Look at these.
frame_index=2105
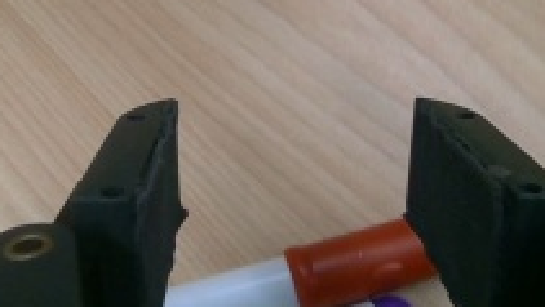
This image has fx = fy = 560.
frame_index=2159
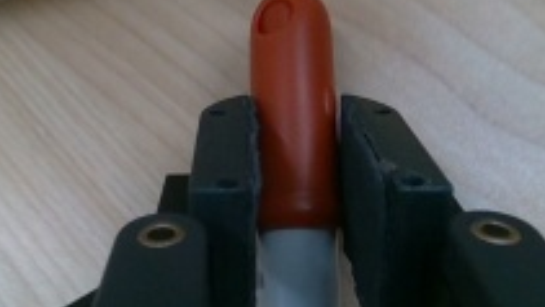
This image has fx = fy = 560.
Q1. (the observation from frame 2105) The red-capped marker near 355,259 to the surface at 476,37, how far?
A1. The distance is about 8cm.

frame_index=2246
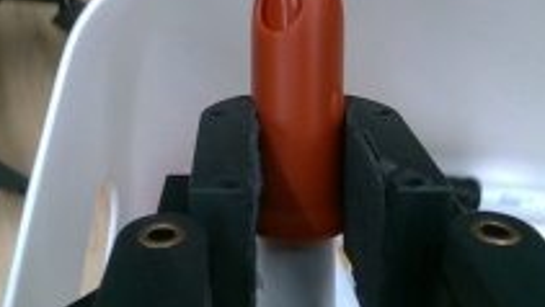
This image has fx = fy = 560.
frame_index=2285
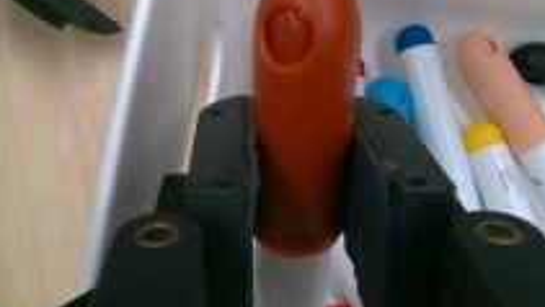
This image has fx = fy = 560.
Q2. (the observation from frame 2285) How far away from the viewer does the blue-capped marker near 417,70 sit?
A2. 21cm from the camera.

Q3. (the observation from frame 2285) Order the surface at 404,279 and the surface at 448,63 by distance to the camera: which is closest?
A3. Closer: the surface at 404,279

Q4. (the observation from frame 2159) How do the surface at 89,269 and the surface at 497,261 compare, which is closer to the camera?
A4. The surface at 497,261, I think.

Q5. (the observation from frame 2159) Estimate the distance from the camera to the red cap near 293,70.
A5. Its depth is about 9cm.

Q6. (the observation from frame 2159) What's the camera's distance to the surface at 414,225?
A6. Estimated at 7cm.

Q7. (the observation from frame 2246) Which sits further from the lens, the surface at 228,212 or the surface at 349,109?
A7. Probably the surface at 349,109.

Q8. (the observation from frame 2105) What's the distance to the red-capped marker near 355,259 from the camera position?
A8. It's about 14cm away.

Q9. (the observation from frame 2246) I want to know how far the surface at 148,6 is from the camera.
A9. The surface at 148,6 sits about 15cm away.

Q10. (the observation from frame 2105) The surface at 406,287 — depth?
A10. The depth is 15cm.

